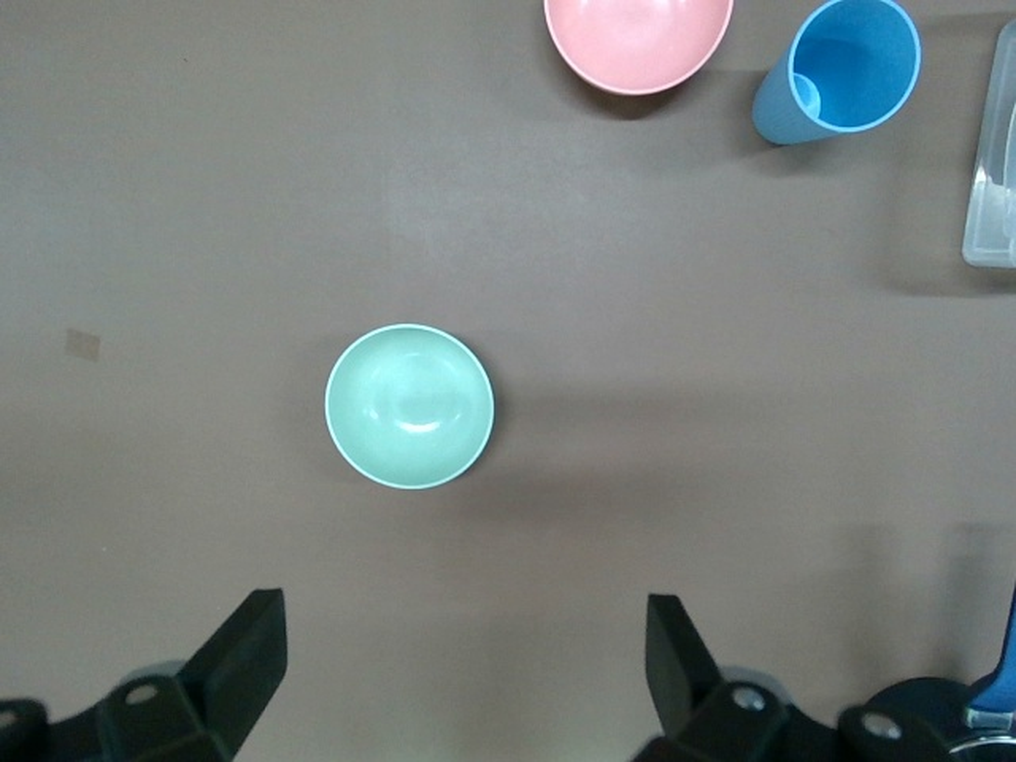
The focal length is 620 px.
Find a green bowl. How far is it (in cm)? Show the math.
Position in the image: (407, 396)
Endpoints: (326, 406), (492, 406)
Apparent size = 492 - 326 = 166 px
Physical size ≈ 13.6 cm
Depth = focal length · physical size / apparent size = 620 · 13.6 / 166 = 50.8 cm
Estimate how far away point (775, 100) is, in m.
0.434
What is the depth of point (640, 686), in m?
0.585
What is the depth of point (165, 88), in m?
0.504
